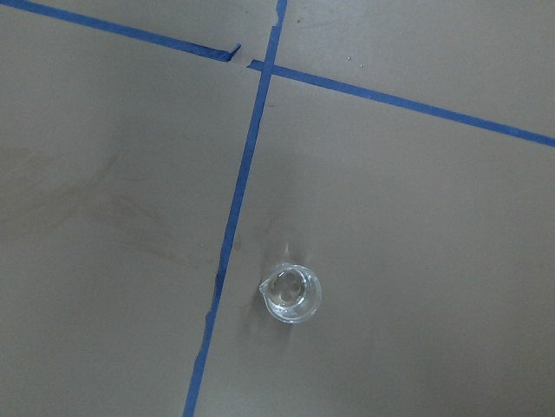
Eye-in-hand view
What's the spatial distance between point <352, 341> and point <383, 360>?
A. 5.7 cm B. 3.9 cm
B
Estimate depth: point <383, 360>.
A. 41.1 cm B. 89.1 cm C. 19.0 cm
A
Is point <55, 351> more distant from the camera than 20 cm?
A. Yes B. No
A
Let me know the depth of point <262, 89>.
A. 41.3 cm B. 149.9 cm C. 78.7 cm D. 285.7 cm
A
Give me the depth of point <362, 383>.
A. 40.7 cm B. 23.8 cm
A
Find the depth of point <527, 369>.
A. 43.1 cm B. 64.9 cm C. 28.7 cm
A
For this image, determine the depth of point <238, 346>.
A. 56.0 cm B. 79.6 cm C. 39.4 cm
C
